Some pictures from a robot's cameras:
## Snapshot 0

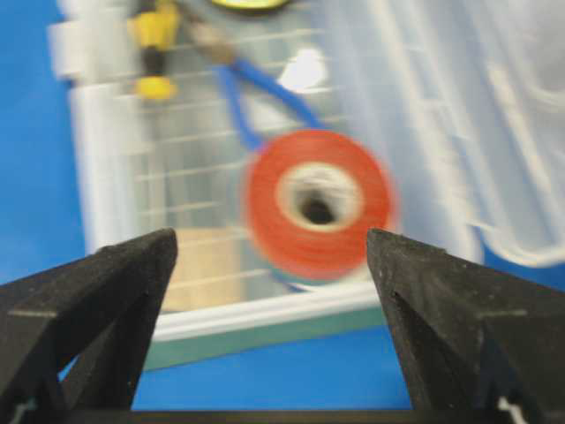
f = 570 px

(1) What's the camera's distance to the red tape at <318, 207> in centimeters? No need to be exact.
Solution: about 29 cm
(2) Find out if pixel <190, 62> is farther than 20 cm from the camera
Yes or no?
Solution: yes
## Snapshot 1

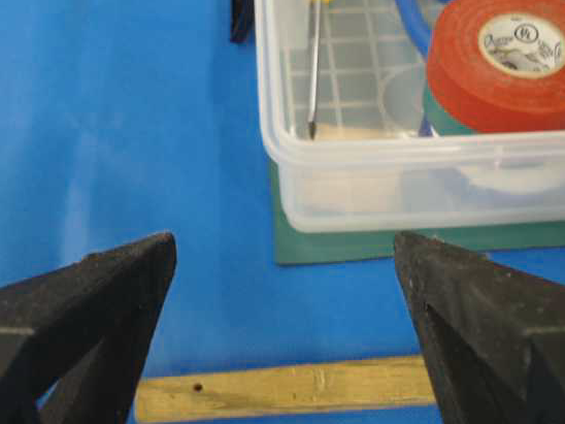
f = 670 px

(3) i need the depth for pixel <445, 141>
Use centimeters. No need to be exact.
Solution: about 25 cm
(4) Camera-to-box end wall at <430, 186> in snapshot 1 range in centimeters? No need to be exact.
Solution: about 29 cm
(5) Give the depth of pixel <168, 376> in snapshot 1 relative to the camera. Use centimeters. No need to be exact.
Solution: about 29 cm
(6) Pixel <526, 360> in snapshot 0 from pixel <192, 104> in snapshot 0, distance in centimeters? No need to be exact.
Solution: about 35 cm
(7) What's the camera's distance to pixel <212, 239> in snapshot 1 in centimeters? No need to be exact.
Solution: about 32 cm
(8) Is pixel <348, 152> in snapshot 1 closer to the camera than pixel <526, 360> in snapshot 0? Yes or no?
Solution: no
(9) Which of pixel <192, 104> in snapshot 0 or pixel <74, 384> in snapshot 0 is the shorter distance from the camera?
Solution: pixel <74, 384> in snapshot 0
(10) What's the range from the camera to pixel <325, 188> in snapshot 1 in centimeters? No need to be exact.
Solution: about 28 cm
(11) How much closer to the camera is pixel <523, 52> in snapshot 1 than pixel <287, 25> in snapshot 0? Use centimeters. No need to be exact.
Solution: 14 cm
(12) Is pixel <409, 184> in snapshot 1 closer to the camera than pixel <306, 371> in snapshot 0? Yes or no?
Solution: yes
